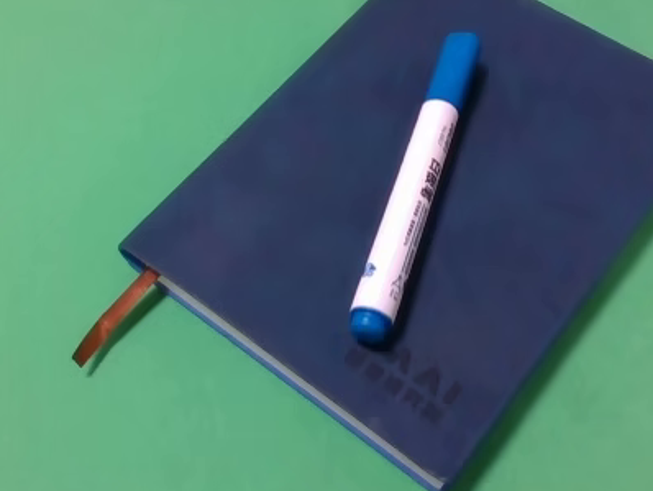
Query: Give a pixel on the pen, and its distance along the optical axis in m.
Result: x=417, y=184, 0.385 metres
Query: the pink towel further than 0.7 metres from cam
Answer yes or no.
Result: pink towel not found
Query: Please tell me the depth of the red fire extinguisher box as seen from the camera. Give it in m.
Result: no red fire extinguisher box in view
Query: Report the depth value at the point at x=109, y=107. Give it in m.
Result: 0.433
Query: Tell me how far it is between the point at x=284, y=309 and the point at x=614, y=306. Give it in m.
Result: 0.128
